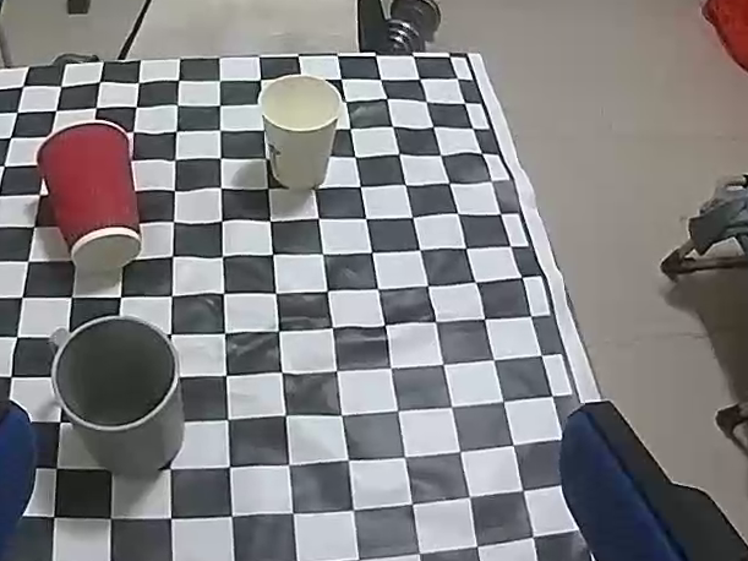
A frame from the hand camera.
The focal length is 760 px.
- In the wrist camera's frame, what's the left/right, up/down and forward/back translation from the grey mug located at 114,371 to the red paper cup located at 87,162? Report lengths in millimetres.
= 47 left; 150 up; 105 forward
- If the gripper fingers can only open to 50 millimetres, is the red paper cup narrow enough to fit between them?
= No.
